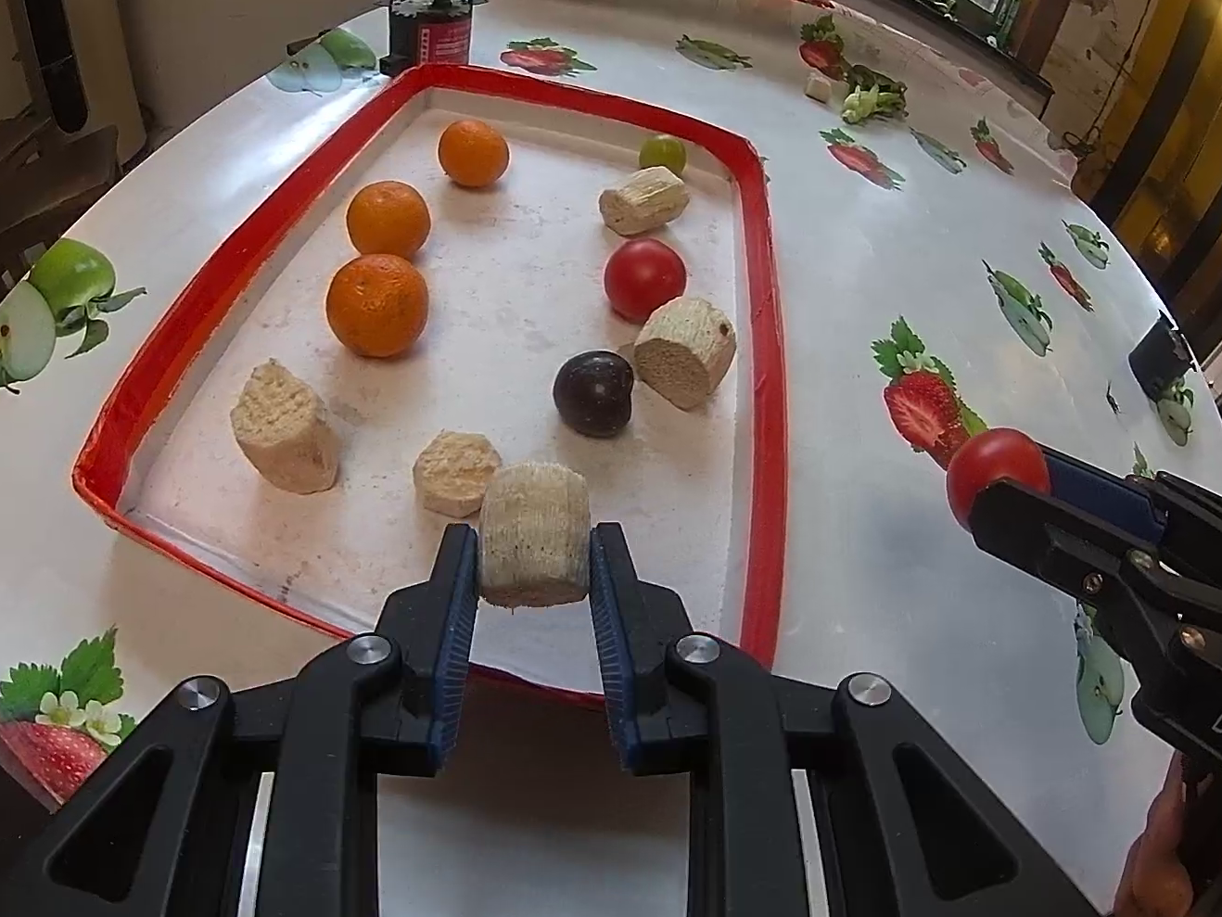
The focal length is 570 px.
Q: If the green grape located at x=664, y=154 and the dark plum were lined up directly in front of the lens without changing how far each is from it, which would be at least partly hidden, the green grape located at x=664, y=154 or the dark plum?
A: the green grape
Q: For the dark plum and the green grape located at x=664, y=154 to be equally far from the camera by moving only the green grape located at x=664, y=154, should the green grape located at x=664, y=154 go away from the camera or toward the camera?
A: toward the camera
